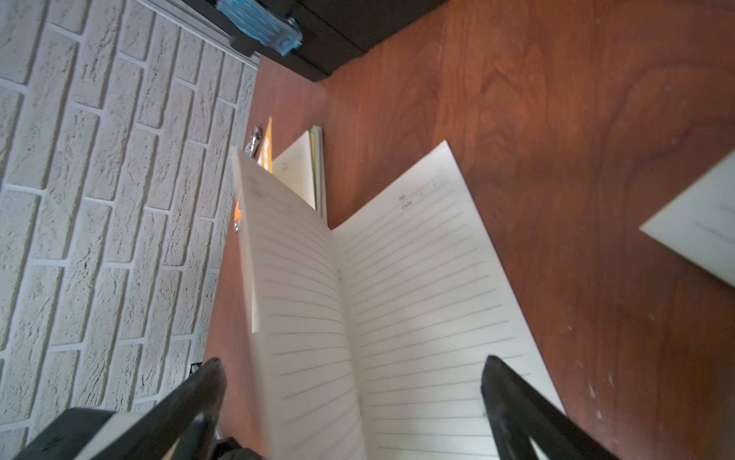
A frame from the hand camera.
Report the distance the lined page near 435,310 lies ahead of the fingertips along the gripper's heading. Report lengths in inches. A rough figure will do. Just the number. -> 3
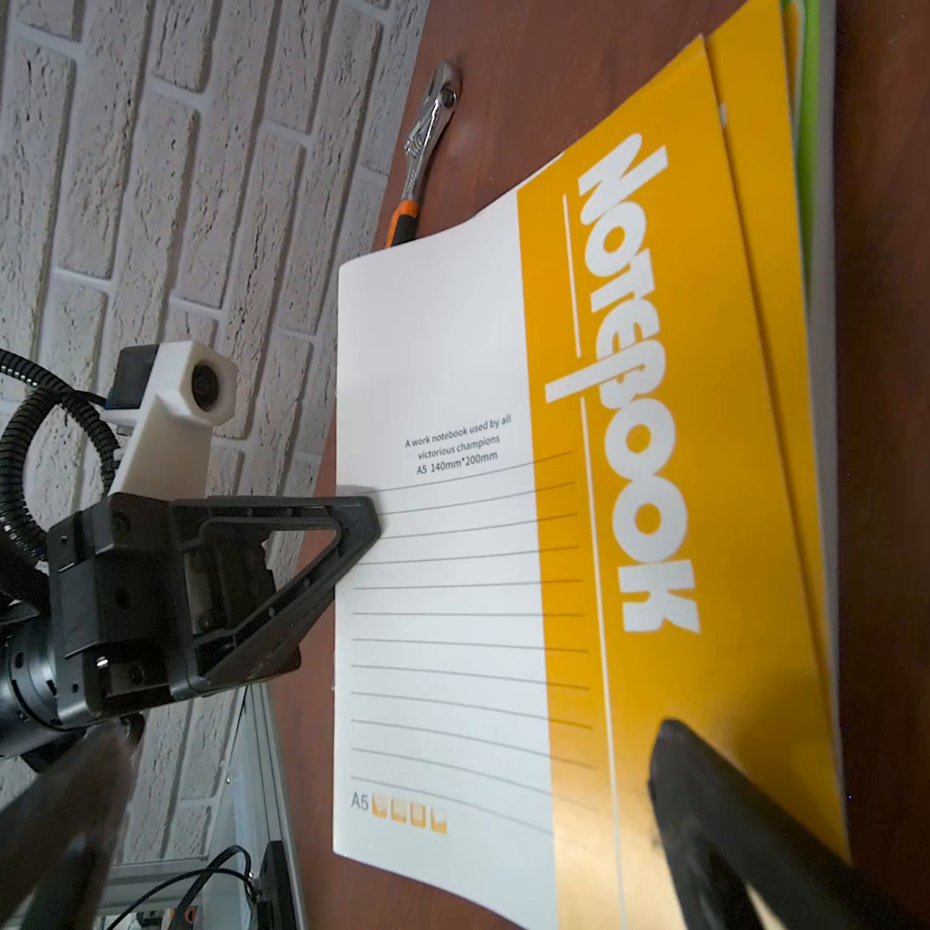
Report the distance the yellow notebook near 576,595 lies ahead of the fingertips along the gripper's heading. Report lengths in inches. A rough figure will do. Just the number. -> 2
